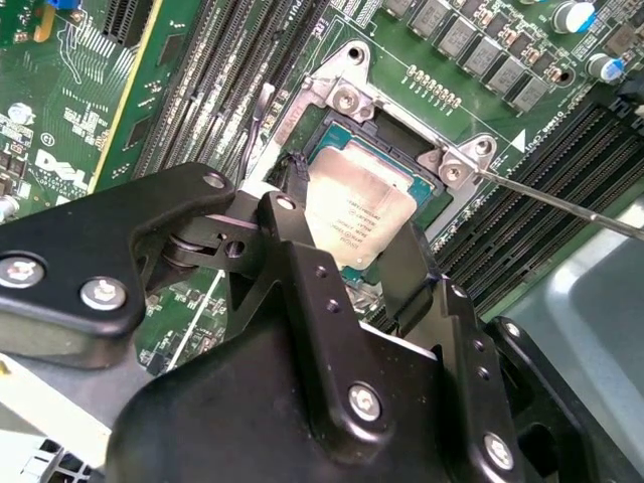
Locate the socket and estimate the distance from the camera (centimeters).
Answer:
[348,100], 13.4 centimeters

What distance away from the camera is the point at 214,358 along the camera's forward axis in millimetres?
67

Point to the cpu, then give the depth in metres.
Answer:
(356, 206), 0.149 metres

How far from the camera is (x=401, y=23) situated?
0.409ft

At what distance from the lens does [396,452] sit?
0.07 meters

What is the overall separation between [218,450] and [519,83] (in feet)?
0.44

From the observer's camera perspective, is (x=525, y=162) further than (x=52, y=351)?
Yes

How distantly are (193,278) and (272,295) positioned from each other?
0.10m

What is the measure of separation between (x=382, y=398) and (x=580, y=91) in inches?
4.99

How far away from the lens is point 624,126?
13.4 centimetres

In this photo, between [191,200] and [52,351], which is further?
[191,200]

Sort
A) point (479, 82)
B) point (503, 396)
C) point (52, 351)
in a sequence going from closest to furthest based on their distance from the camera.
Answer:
point (52, 351) < point (503, 396) < point (479, 82)

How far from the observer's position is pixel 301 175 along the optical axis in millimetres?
139

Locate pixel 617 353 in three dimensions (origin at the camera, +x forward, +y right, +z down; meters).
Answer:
(0.133, 0.100, 0.039)

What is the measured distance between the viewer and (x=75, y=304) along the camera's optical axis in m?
0.06

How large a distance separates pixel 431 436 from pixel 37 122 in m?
0.17

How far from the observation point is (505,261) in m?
0.17

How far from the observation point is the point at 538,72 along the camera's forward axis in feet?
0.42

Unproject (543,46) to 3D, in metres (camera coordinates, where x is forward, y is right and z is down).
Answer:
(0.125, 0.071, -0.061)
